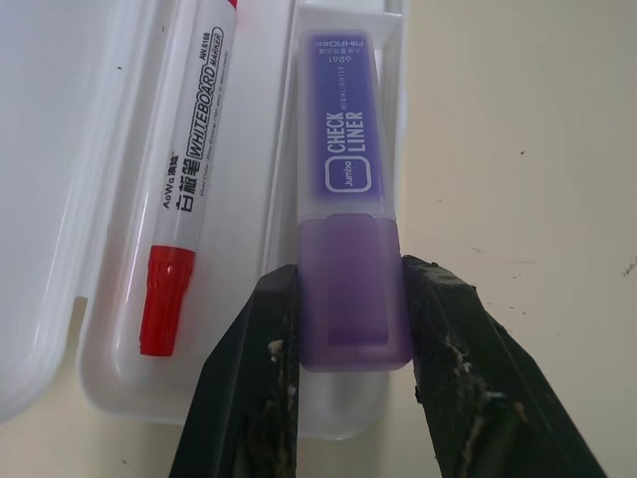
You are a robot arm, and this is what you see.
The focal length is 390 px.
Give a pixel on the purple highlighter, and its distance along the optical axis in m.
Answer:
(350, 223), 0.094 meters
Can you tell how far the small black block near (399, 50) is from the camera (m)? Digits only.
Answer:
small black block not found
